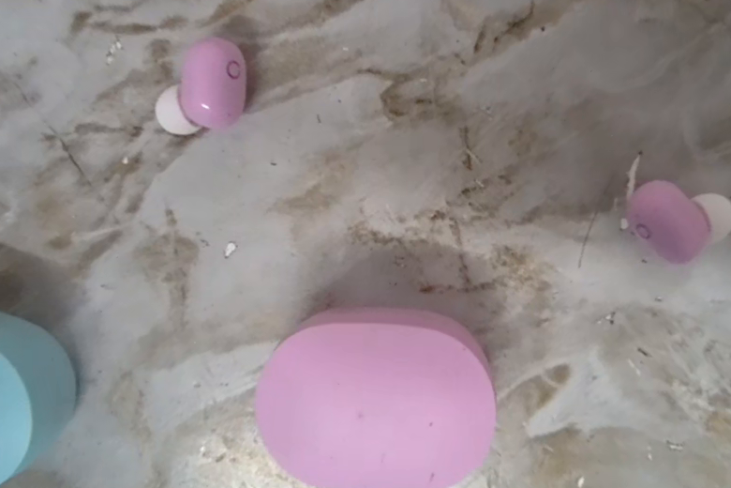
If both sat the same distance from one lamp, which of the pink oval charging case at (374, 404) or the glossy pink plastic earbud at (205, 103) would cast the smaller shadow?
the glossy pink plastic earbud
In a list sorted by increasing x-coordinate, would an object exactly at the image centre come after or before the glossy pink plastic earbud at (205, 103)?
after
